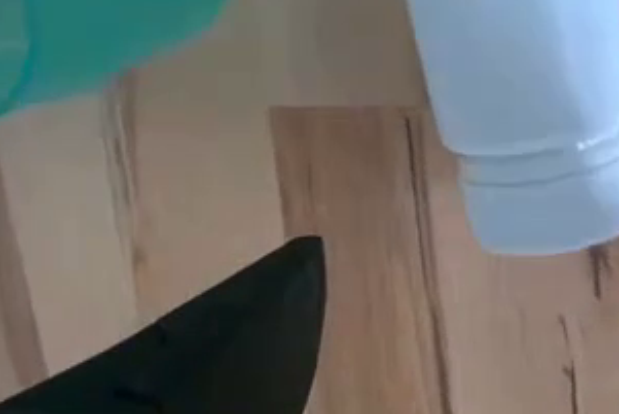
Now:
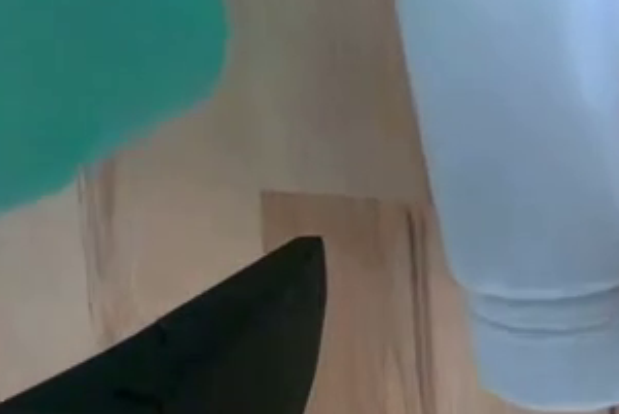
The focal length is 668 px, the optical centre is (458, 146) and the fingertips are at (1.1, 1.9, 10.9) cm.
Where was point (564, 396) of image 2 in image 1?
[550, 239]
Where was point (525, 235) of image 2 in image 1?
[507, 98]
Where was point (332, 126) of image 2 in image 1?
[331, 42]
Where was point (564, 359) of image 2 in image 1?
[547, 204]
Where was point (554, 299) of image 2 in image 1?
[535, 153]
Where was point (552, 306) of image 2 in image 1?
[534, 160]
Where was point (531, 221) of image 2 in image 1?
[511, 85]
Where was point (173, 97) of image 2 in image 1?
[187, 14]
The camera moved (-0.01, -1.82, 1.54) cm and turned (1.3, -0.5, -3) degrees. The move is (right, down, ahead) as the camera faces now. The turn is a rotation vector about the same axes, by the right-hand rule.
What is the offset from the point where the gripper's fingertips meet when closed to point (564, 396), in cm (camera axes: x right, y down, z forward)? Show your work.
Same point in image 1: (550, 239)
Lens distortion: small
Corrected for the turn = (550, 239) rotated by (-1.3, 0.5, 3) degrees = (551, 259)
Disparity in y = 259 - 396 = -137 px
Pixels from centre = 259 - 146 = 113 px
Depth = (focal length · move down - pixels from centre · move ahead) / disparity = (668 · (-1.82) - 113 · 1.54) / (-137) = (-1215.76 - 174.02) / (-137) = -1389.78 / (-137) = 10.1 cm
Right of the camera = (x - centre x) · depth / focal length = (564 - 458) · 10.1 / 668 = 1.6 cm
Down from the camera = (y - centre y) · depth / focal length = (396 - 146) · 10.1 / 668 = 3.8 cm
From the fingertips = (right, down, depth) - fingertips = (1.6, 3.8, 10.1) - (1.1, 1.9, 10.9) = (0.5, 1.9, -0.8) cm
If I closed now, would that point be between the fingertips? maybe
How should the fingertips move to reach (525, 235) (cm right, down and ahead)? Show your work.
Same point in image 1: (507, 98)
Lens distortion: small
Corrected for the turn = (507, 98) rotated by (-1.3, 0.5, 3) degrees = (515, 116)
Disparity in y = 116 - 235 = -119 px
Pixels from centre = 116 - 146 = -30 px
Depth = (focal length · move down - pixels from centre · move ahead) / disparity = (668 · (-1.82) - (-30) · 1.54) / (-119) = (-1215.76 - (-46.2)) / (-119) = -1169.56 / (-119) = 9.8 cm
Right of the camera = (x - centre x) · depth / focal length = (525 - 458) · 9.8 / 668 = 1.0 cm
Down from the camera = (y - centre y) · depth / focal length = (235 - 146) · 9.8 / 668 = 1.3 cm
From the fingertips = (right, down, depth) - fingertips = (1.0, 1.3, 9.8) - (1.1, 1.9, 10.9) = (-0.1, -0.6, -1.1) cm
If I closed now, would that point be between the fingertips? yes
